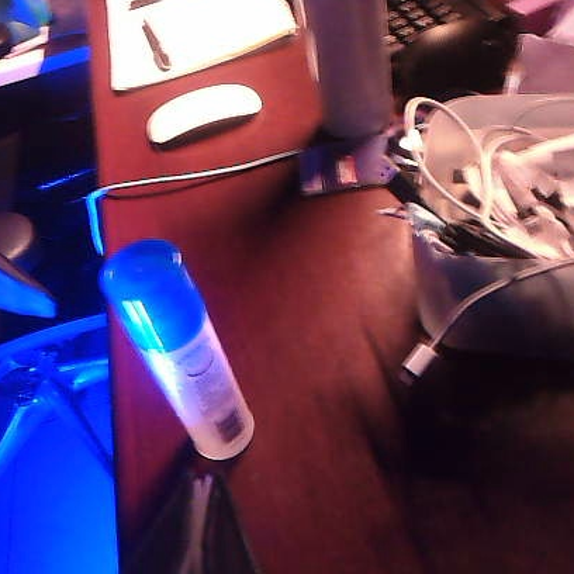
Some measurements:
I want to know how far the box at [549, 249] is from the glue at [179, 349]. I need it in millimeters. approx. 204 mm
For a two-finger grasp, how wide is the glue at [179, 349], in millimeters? approx. 38 mm
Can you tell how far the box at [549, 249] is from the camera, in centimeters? approx. 34.6 cm
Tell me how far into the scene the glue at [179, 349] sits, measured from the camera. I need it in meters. approx. 0.301 m
